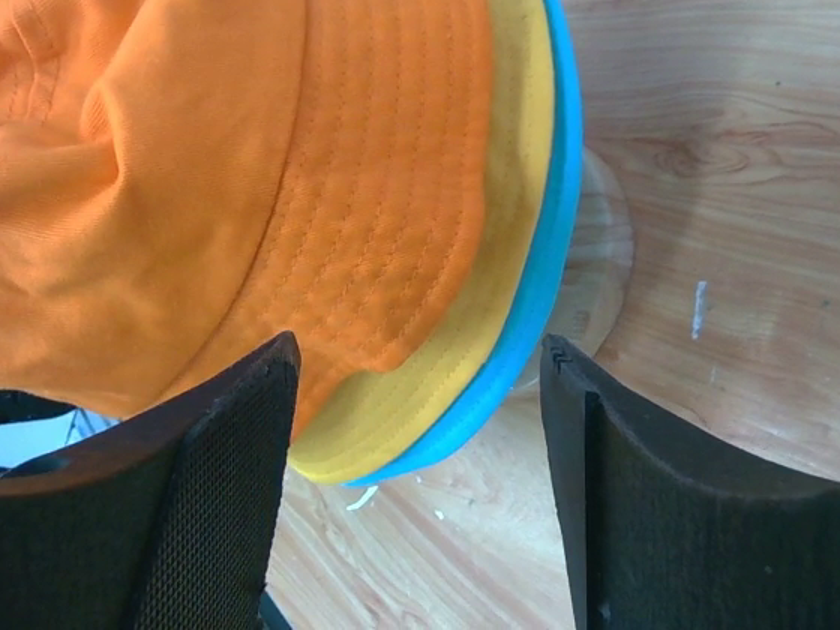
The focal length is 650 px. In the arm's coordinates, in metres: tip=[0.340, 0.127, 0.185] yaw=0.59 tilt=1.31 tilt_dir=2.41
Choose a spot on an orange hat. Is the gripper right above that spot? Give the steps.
Orange hat: pixel (155, 101)
Where the gripper would land: (721, 416)
Gap right in the image ~ -0.032 m
Gap up in the image ~ 0.055 m
Image right, in the arm's axes = (cos(yaw), sin(yaw)) = (cos(0.59), sin(0.59)) = (0.831, 0.556)
Image up, in the arm's axes = (-sin(yaw), cos(yaw)) = (-0.556, 0.831)
Move = gap right * image right + gap up * image up = -0.032 * (0.831, 0.556) + 0.055 * (-0.556, 0.831) = (-0.057, 0.028) m
Goal = tip + move = (0.340, 0.127) + (-0.057, 0.028) = (0.283, 0.155) m
Length of the move = sqrt((-0.057)**2 + 0.028**2) = 0.064 m
Lined up (within 0.02 m)? 0.064 >= 0.02, so no
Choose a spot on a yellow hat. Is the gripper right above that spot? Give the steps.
Yellow hat: pixel (384, 405)
Where the gripper would land: (721, 416)
Gap right in the image ~ -0.068 m
Gap up in the image ~ -0.001 m
Image right, in the arm's axes = (cos(yaw), sin(yaw)) = (cos(0.59), sin(0.59)) = (0.831, 0.556)
Image up, in the arm's axes = (-sin(yaw), cos(yaw)) = (-0.556, 0.831)
Move = gap right * image right + gap up * image up = -0.068 * (0.831, 0.556) + (-0.001) * (-0.556, 0.831) = (-0.056, -0.039) m
Goal = tip + move = (0.340, 0.127) + (-0.056, -0.039) = (0.284, 0.088) m
Length of the move = sqrt((-0.056)**2 + (-0.039)**2) = 0.068 m
Lined up (within 0.02 m)? 0.068 >= 0.02, so no
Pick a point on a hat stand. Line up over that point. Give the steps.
Hat stand: pixel (582, 315)
Where the gripper would land: (721, 416)
Gap right in the image ~ -0.052 m
Gap up in the image ~ 0.050 m
Image right, in the arm's axes = (cos(yaw), sin(yaw)) = (cos(0.59), sin(0.59)) = (0.831, 0.556)
Image up, in the arm's axes = (-sin(yaw), cos(yaw)) = (-0.556, 0.831)
Move = gap right * image right + gap up * image up = -0.052 * (0.831, 0.556) + 0.050 * (-0.556, 0.831) = (-0.071, 0.013) m
Goal = tip + move = (0.340, 0.127) + (-0.071, 0.013) = (0.269, 0.140) m
Length of the move = sqrt((-0.071)**2 + 0.013**2) = 0.072 m
Lined up before moving (within 0.02 m)? 0.072 >= 0.02, so no
